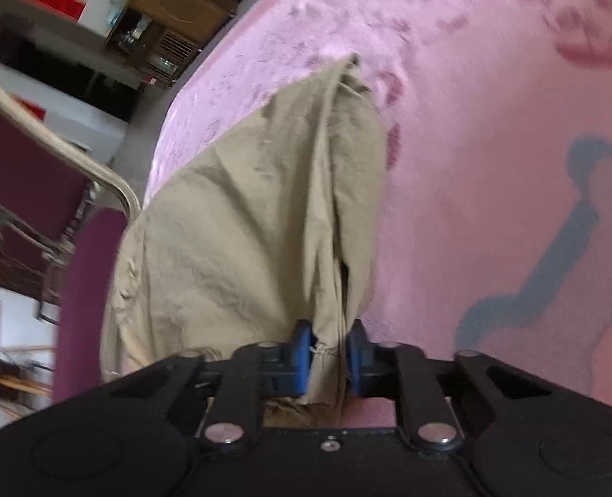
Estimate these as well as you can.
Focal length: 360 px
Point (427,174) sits 0.16 m from the camera.
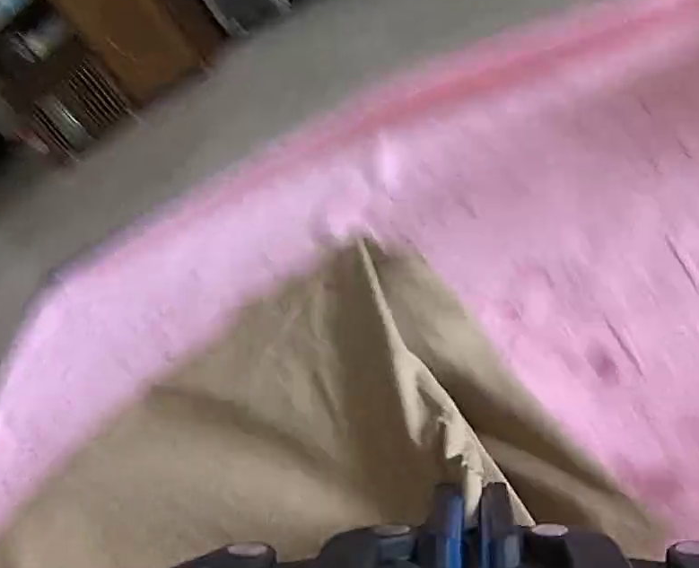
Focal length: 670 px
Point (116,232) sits 1.66 m from the camera.
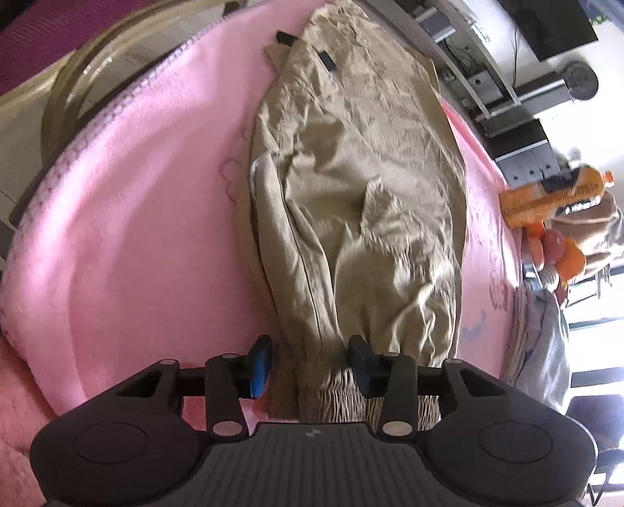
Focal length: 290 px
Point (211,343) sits 0.14 m from the camera.
